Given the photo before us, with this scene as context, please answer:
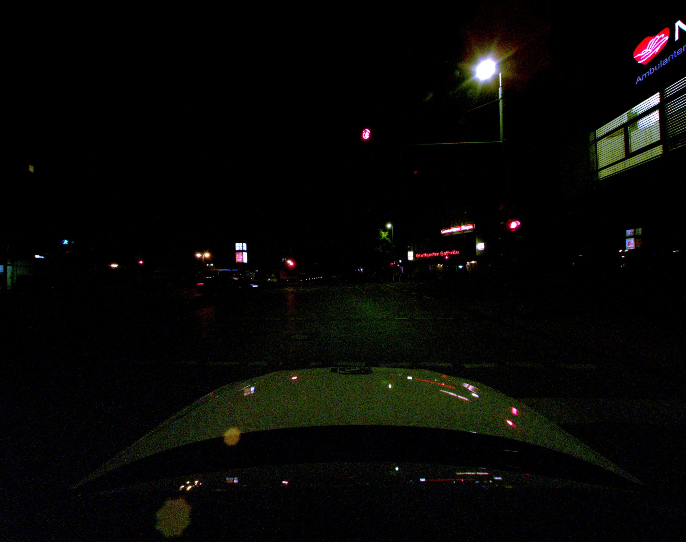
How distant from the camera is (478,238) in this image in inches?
1301

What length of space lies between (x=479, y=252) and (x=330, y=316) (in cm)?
3015

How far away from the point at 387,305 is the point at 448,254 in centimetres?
2177

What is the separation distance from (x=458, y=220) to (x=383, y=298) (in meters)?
25.3

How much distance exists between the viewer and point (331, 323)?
7.65 metres

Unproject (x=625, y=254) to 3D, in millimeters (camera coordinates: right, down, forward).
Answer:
(14568, -777, 13453)

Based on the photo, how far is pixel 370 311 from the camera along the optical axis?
9779 mm

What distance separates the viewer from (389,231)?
40149 millimetres

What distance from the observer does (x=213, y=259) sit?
98.3 feet

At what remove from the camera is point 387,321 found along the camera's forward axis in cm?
767

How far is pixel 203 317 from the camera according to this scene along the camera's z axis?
9193 mm

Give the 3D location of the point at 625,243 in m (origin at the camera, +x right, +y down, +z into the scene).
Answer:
(14.58, -1.34, 13.49)

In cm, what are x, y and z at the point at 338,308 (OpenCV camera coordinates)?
(-36, 159, 1057)

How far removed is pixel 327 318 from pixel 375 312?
1.96 metres

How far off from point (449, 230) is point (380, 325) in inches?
1261

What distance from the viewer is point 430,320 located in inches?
307

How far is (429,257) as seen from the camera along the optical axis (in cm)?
3814
